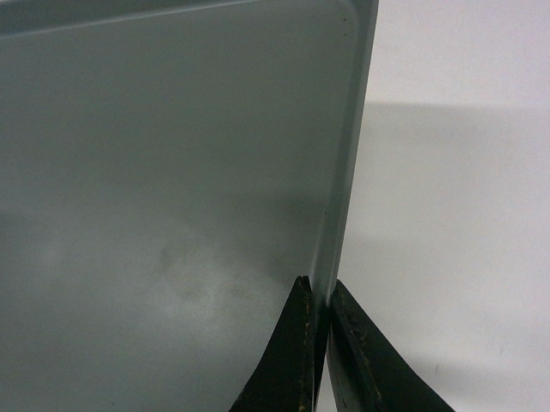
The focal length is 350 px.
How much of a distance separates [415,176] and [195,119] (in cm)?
16.2

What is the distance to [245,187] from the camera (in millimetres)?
125

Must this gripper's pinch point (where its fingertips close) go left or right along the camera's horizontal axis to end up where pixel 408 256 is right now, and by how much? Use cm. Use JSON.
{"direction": "right", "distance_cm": 7.2}

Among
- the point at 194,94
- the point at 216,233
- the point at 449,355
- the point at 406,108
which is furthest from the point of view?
the point at 406,108

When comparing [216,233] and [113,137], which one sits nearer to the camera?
[216,233]

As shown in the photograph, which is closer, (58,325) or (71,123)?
(58,325)

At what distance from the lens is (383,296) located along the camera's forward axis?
215 mm

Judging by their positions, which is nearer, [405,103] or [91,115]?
[91,115]

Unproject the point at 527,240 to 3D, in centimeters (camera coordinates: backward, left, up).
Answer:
(-21.0, -14.9, -1.7)

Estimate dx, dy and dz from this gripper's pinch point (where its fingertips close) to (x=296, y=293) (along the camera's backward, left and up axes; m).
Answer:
(0.012, 0.005, 0.002)

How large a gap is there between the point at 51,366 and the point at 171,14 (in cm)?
16.6

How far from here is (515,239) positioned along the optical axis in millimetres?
212

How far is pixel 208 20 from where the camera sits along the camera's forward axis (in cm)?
16.4

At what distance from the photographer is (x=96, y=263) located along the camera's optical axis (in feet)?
0.44

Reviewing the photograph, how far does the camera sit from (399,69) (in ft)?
0.92

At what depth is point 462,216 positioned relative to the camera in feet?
0.73

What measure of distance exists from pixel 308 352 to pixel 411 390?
20 millimetres

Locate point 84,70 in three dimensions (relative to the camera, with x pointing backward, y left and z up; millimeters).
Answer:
(-177, 101, 73)

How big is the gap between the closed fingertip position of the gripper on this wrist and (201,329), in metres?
0.04

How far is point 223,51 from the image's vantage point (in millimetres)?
153

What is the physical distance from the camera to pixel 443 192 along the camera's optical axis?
23.3 centimetres

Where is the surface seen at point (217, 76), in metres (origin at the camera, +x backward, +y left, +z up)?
(-0.148, 0.027, 0.059)

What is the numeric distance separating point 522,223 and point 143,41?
0.791 ft

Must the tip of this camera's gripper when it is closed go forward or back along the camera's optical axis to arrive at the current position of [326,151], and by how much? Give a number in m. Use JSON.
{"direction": "forward", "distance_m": 0.028}

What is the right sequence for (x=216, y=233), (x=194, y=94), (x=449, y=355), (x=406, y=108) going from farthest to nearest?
(x=406, y=108) → (x=449, y=355) → (x=194, y=94) → (x=216, y=233)

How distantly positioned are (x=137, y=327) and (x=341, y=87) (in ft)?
0.39

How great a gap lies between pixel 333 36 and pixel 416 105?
144mm
